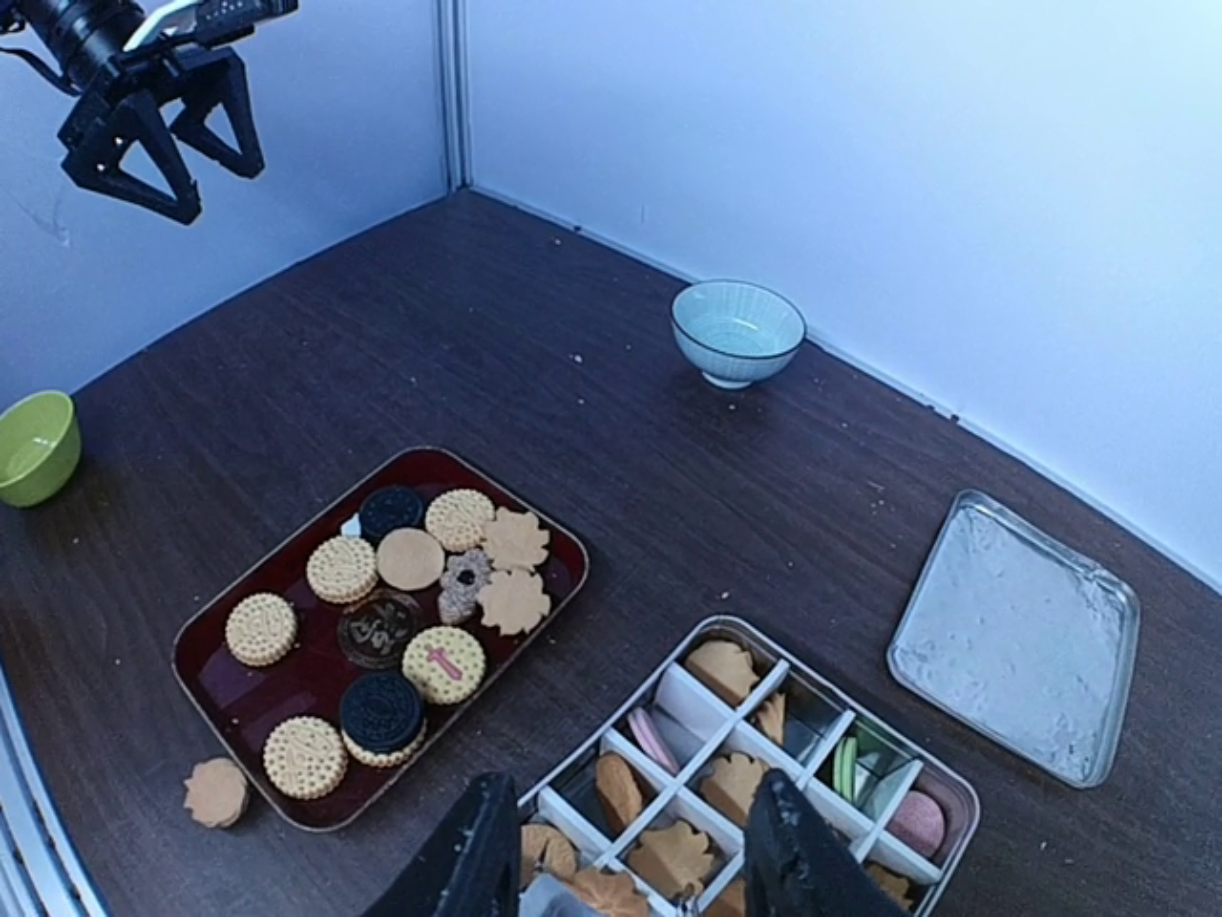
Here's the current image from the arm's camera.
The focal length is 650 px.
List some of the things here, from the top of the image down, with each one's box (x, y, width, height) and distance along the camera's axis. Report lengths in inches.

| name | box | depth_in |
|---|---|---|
| light blue bowl | [672, 281, 134, 109] | 21.8 |
| dark red tray | [172, 447, 416, 384] | 12.5 |
| black sandwich cookie | [359, 485, 65, 61] | 16.2 |
| round beige cookie | [426, 489, 69, 63] | 16.3 |
| silver metal tray | [888, 491, 252, 298] | 15.1 |
| leaf-shaped cookie | [483, 508, 67, 61] | 15.7 |
| round beige cookie | [376, 527, 69, 65] | 15.3 |
| round beige cookie | [306, 537, 72, 67] | 14.8 |
| leaf-shaped cookie | [477, 569, 75, 67] | 14.6 |
| round beige cookie | [225, 592, 73, 75] | 13.5 |
| silver metal tray | [519, 617, 461, 300] | 11.9 |
| round beige cookie | [403, 627, 84, 78] | 13.5 |
| pink cookie | [628, 709, 52, 67] | 11.6 |
| round beige cookie | [263, 716, 85, 84] | 11.5 |
| round beige cookie | [342, 728, 84, 40] | 11.7 |
| round beige cookie | [183, 758, 65, 69] | 10.6 |
| pink cookie | [888, 791, 57, 67] | 10.4 |
| leaf-shaped cookie | [628, 820, 86, 80] | 10.2 |

